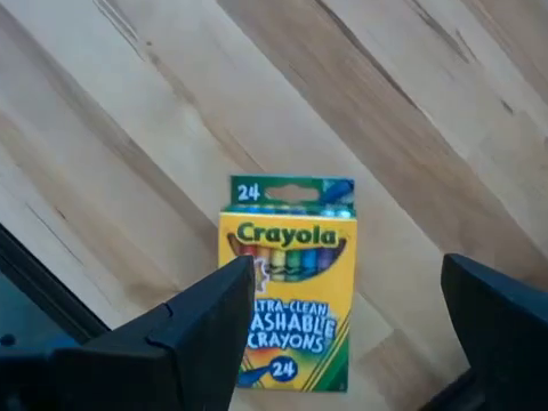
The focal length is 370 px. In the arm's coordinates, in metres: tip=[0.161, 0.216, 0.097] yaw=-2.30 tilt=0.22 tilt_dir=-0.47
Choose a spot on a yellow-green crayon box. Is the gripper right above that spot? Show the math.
Yellow-green crayon box: pixel (288, 290)
Spot straight below the gripper: (347, 220)
Error right in the image ≈ -0.030 m
Error up in the image ≈ -0.037 m
Image right, in the arm's axes = (cos(yaw), sin(yaw)) = (cos(-2.30), sin(-2.30)) = (-0.666, -0.746)
Image up, in the arm's axes = (-sin(yaw), cos(yaw)) = (0.746, -0.666)
Move = error right × image right + error up × image up = -0.030 × (-0.666, -0.746) + (-0.037) × (0.746, -0.666) = (-0.008, 0.047) m
Goal = tip + move = (0.161, 0.216) + (-0.008, 0.047) = (0.153, 0.263) m
Distance to move = √((-0.008)² + 0.047²) = 0.048 m
Lined up (within 0.02 m)? 0.048 ≥ 0.02, so no
